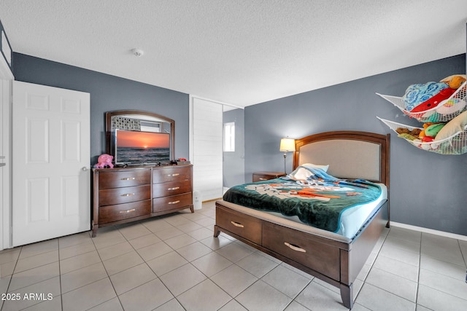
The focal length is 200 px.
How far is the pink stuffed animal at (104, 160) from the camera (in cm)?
304.1
